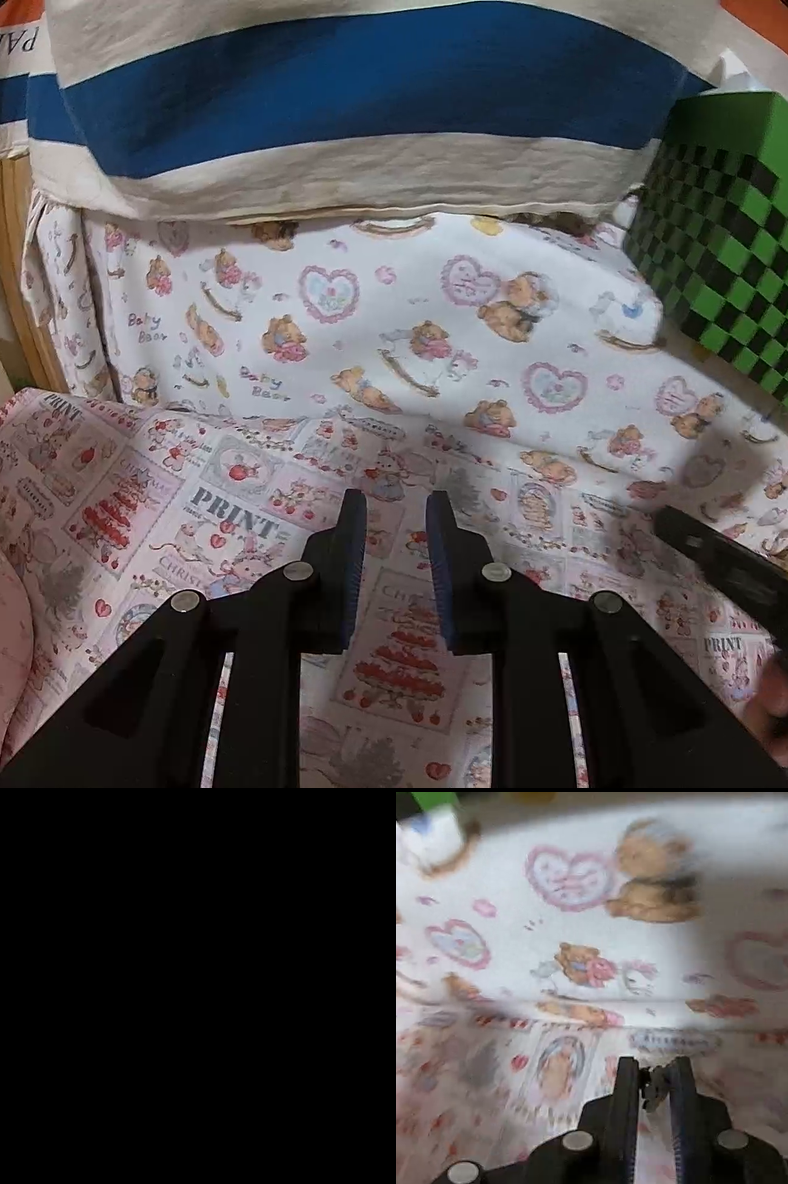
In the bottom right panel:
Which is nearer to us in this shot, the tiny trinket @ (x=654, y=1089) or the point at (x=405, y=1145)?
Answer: The tiny trinket @ (x=654, y=1089).
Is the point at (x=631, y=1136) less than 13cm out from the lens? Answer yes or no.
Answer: Yes.
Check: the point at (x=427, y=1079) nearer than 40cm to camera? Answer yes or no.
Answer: Yes.
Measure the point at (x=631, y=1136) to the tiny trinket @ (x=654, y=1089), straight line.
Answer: Around 4.2cm.
